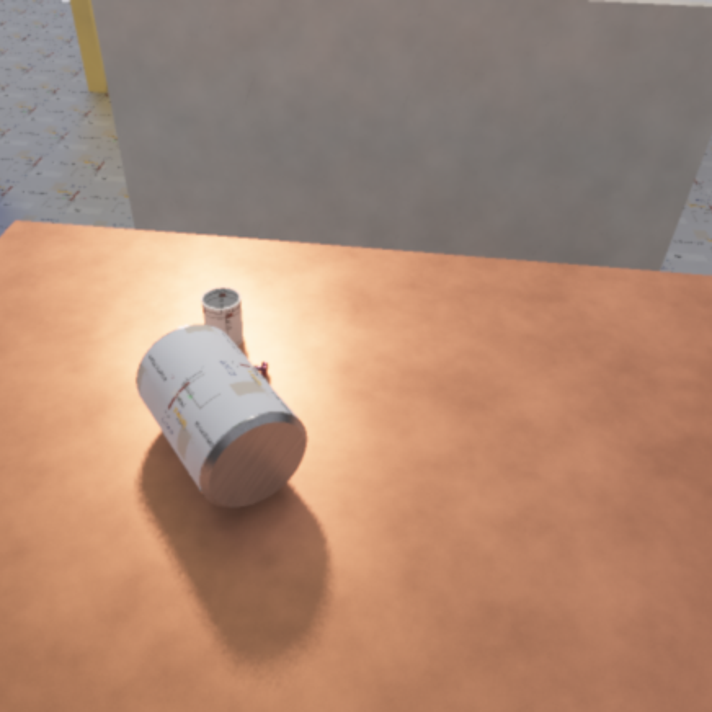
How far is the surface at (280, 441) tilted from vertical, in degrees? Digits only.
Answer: 0
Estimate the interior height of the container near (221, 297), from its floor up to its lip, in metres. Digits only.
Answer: 0.037
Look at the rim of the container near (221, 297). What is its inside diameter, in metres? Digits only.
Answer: 0.029
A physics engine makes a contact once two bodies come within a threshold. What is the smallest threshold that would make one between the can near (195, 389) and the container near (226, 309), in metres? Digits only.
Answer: 0.049
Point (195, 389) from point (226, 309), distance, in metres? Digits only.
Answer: 0.131
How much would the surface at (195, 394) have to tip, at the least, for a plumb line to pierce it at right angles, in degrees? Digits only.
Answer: 29
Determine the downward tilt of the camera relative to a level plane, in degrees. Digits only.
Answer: 39
